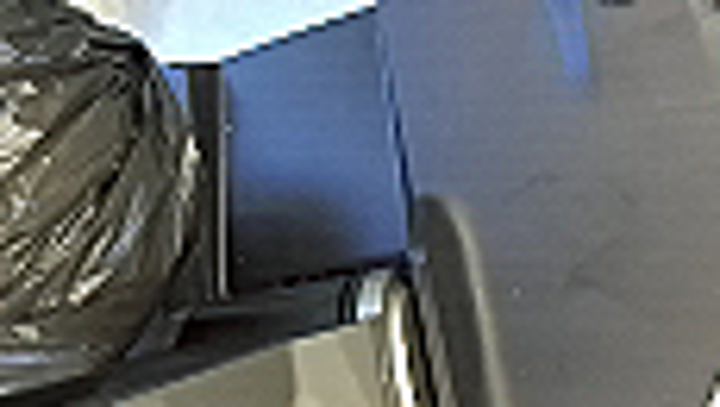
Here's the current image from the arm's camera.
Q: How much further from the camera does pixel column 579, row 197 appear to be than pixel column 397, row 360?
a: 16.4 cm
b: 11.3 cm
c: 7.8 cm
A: c
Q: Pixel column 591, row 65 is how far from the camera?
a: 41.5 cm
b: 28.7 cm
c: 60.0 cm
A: a
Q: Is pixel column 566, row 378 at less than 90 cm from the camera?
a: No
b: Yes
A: b
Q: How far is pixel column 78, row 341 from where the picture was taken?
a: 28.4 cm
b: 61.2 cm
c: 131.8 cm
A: a
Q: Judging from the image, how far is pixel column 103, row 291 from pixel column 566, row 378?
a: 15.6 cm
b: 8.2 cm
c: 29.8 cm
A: c
